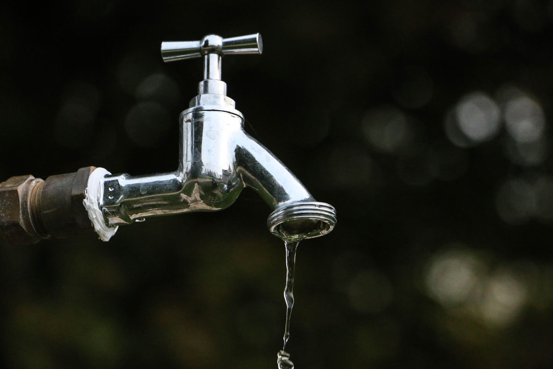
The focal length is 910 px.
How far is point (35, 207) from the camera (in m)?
0.362
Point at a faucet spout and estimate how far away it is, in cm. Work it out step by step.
Position in the image: (217, 179)
Opposite edges: (104, 177), (333, 209)
Apparent size = sqrt((333 - 104)^2 + (209 - 177)^2) = 231 px
True size ≈ 9.0 cm
Depth = focal length * true size / apparent size = 910 * 9.0 / 231 = 35.5 cm
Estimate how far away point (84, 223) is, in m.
0.361
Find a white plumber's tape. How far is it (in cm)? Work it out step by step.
Position in the image: (96, 205)
Opposite edges: (94, 169), (102, 240)
Apparent size = sqrt((102 - 94)^2 + (240 - 169)^2) = 71 px
True size ≈ 2.8 cm
Depth = focal length * true size / apparent size = 910 * 2.8 / 71 = 35.9 cm
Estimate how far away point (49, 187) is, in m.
0.364
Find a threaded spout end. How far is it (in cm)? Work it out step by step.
Position in the image: (302, 220)
Opposite edges: (267, 224), (335, 216)
Apparent size = sqrt((335 - 267)^2 + (224 - 216)^2) = 68 px
True size ≈ 2.5 cm
Depth = focal length * true size / apparent size = 910 * 2.5 / 68 = 33.5 cm
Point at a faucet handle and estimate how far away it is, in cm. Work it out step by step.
Position in the image: (211, 46)
Opposite edges: (161, 51), (262, 42)
Apparent size = sqrt((262 - 161)^2 + (51 - 42)^2) = 101 px
True size ≈ 4.0 cm
Depth = focal length * true size / apparent size = 910 * 4.0 / 101 = 36.0 cm
